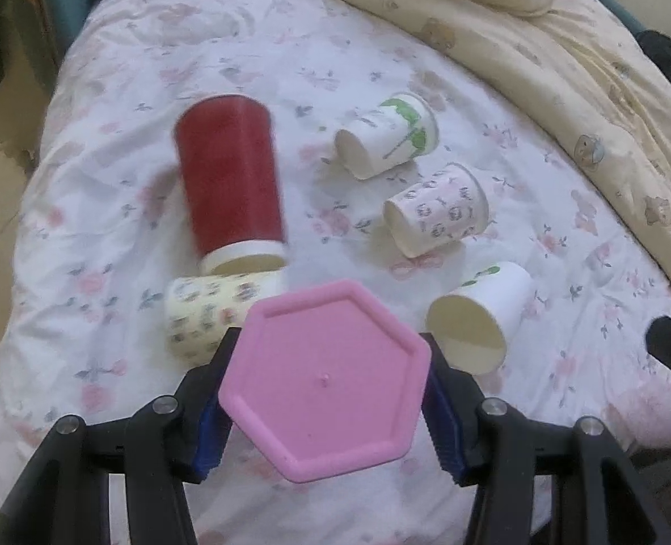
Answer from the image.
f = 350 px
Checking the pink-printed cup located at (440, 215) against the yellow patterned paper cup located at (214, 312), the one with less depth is the yellow patterned paper cup.
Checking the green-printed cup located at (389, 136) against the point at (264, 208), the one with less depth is the point at (264, 208).
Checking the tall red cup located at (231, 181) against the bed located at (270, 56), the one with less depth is the tall red cup.
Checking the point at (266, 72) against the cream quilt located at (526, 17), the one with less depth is the point at (266, 72).
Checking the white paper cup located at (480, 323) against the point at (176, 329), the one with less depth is the point at (176, 329).
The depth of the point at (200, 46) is 35.4 cm.
